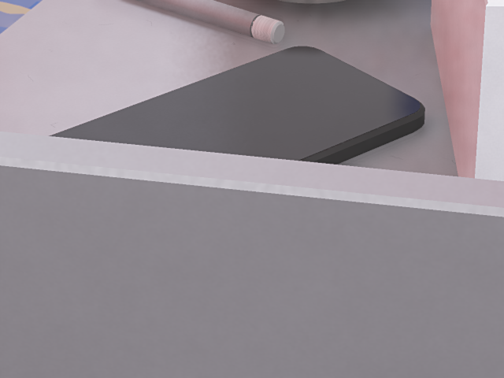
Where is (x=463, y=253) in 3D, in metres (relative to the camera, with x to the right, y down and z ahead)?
(0.034, 0.010, 0.316)

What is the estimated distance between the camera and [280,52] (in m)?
0.803

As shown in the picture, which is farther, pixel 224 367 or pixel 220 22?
pixel 220 22

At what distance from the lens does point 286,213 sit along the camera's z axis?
1.042 feet

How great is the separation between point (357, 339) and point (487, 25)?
0.328 meters

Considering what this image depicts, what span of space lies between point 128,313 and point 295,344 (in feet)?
0.096

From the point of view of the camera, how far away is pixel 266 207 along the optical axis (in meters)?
0.318

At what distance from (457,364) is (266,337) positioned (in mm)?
33

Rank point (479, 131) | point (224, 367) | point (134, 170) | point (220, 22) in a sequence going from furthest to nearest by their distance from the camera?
point (220, 22)
point (479, 131)
point (224, 367)
point (134, 170)

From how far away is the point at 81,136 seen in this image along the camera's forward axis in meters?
0.741

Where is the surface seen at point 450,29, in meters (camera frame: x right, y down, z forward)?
(0.076, -0.061, 0.757)

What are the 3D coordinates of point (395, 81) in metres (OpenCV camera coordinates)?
(0.058, -0.043, 0.799)

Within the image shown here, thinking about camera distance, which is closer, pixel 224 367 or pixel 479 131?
pixel 224 367

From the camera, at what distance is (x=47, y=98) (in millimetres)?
786

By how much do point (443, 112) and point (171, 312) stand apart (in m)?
0.448

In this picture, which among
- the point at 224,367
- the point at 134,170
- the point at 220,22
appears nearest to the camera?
the point at 134,170

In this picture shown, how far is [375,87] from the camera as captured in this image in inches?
30.54

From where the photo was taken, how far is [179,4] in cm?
84.7

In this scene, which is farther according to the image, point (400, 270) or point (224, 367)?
point (224, 367)

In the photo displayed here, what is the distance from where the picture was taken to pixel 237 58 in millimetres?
817

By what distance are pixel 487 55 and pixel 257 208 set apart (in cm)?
34.7

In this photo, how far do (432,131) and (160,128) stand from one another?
0.105 m

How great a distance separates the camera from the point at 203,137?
74.1 centimetres
